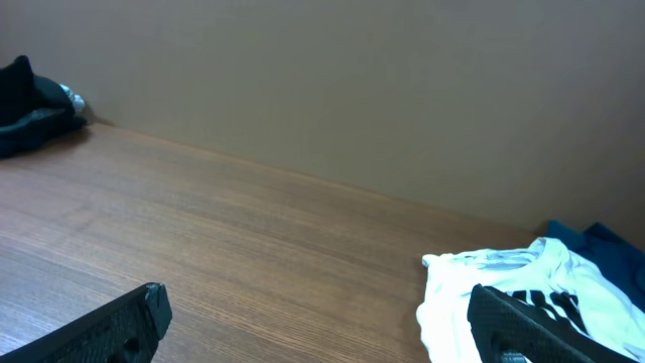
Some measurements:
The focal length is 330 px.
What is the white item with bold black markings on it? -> A piece of clothing, likely a T-shirt
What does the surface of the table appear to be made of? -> It appears to be made of wood or a wood-look laminate.
Compute the depth of the tee at (494, 270) in camera coordinates. Measure in millimeters. -> 437 millimeters
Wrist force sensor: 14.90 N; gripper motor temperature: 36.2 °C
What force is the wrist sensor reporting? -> The wrist sensor is reporting a force of 14.90 N.
Looking at this photo, is pixel (576, 262) or pixel (433, 305) farther from where the picture was taken? -> pixel (576, 262)
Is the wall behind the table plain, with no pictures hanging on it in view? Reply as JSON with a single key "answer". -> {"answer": "yes"}
Give me the depth of pixel (249, 249). Measure in millimeters. -> 416 millimeters
